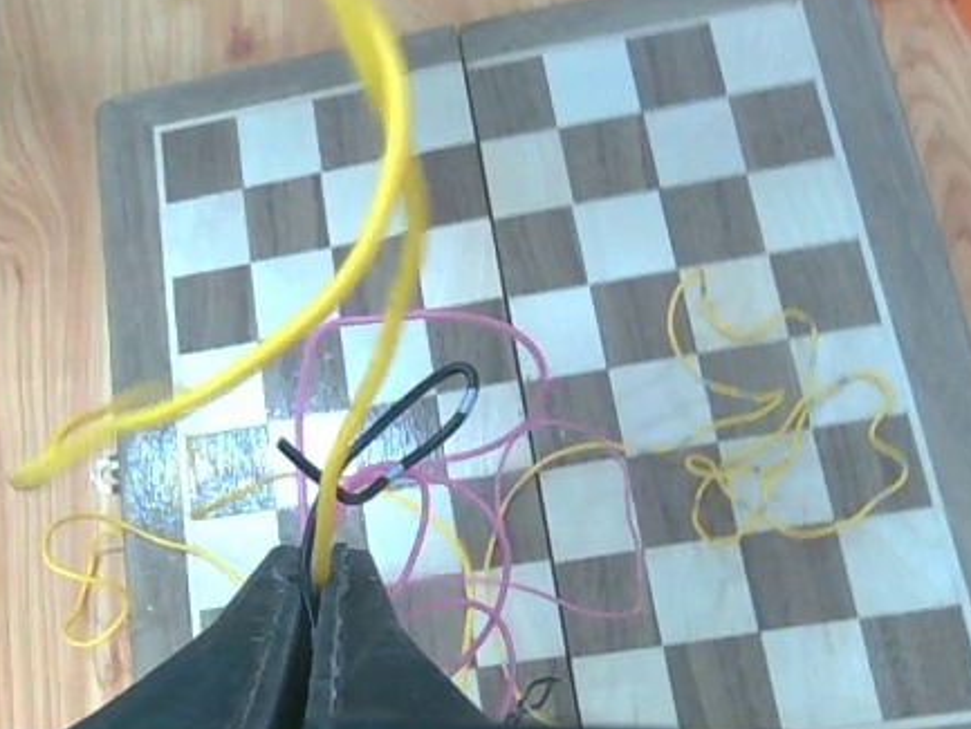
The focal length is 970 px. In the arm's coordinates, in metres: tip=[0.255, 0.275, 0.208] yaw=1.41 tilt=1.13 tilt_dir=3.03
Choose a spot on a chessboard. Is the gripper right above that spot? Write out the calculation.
Chessboard: at (660, 135)
Where the gripper would land: (391, 652)
Error right in the image: about 0.100 m
Error up in the image: about 0.175 m
Image right, in the arm's axes = (cos(yaw), sin(yaw)) = (cos(1.41), sin(1.41)) = (0.160, 0.987)
Image up, in the arm's axes = (-sin(yaw), cos(yaw)) = (-0.987, 0.160)
Move = error right * image right + error up * image up = 0.100 * (0.160, 0.987) + 0.175 * (-0.987, 0.160) = (-0.157, 0.127) m
Goal = tip + move = (0.255, 0.275) + (-0.157, 0.127) = (0.098, 0.402) m
Distance to move = sqrt((-0.157)^2 + 0.127^2) = 0.202 m
Lined up (within 0.02 m)? 0.202 >= 0.02, so no
